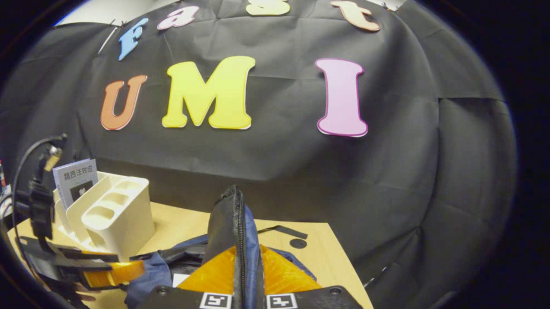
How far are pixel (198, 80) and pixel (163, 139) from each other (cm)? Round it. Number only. 28
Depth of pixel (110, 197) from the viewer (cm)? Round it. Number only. 31
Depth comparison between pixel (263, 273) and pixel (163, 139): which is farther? pixel (163, 139)
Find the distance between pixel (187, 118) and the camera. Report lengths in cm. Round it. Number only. 59
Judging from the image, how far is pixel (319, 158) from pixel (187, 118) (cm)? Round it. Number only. 47
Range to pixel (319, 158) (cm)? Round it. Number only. 57
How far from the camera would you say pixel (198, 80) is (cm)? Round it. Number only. 58
